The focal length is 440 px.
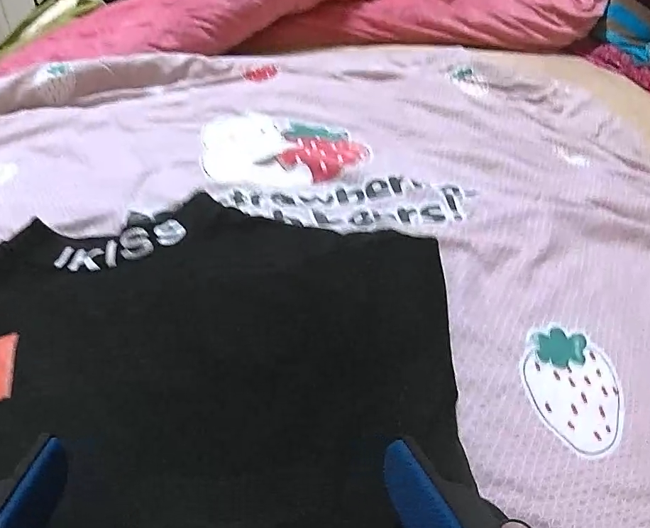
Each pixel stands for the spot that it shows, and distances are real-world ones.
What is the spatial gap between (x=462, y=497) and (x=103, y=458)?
0.14 meters

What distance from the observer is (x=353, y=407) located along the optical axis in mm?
171

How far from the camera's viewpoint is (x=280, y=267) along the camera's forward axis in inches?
9.34

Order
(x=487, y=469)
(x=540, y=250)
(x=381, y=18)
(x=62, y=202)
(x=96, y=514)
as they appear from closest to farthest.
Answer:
1. (x=96, y=514)
2. (x=487, y=469)
3. (x=540, y=250)
4. (x=62, y=202)
5. (x=381, y=18)

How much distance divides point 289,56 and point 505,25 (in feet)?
1.68

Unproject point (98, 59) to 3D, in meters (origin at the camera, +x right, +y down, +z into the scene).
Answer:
(-0.303, -0.310, 0.520)

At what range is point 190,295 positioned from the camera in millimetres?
222

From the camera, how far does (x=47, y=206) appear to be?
1.054 feet

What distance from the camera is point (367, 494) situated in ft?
0.47

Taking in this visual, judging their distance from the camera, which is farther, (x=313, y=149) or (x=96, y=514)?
(x=313, y=149)

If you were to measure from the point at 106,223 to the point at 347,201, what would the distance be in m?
0.18

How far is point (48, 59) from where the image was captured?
612mm

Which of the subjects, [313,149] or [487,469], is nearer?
[487,469]

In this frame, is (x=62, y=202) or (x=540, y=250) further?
(x=62, y=202)

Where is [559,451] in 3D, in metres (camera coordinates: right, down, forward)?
(0.110, 0.076, 0.161)

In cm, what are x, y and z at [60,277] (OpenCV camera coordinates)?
(-16.7, 0.5, 24.2)

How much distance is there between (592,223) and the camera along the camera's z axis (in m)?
0.27

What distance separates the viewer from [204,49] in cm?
62.8

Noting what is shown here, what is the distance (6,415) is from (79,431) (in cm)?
4.7

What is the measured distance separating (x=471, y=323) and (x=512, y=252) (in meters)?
0.07

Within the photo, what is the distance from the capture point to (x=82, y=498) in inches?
5.13

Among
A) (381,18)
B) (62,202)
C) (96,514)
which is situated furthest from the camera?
(381,18)
